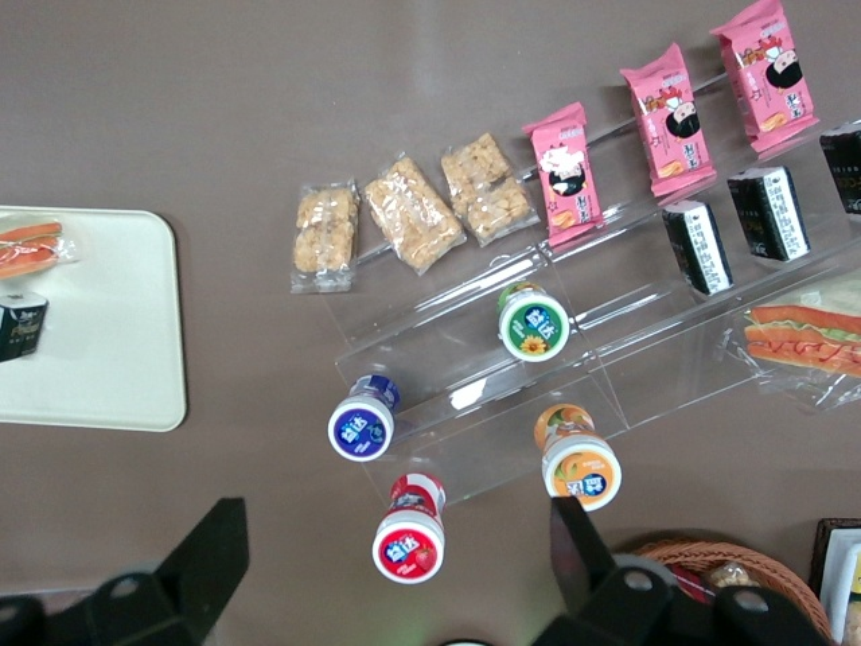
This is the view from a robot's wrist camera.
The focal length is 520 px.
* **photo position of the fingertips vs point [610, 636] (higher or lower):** Higher.
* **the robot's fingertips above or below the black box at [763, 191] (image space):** Below.
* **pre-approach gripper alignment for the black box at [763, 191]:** 26.9 centimeters to the right and 12.5 centimeters up.
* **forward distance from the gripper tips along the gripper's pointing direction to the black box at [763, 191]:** 27.4 centimeters.
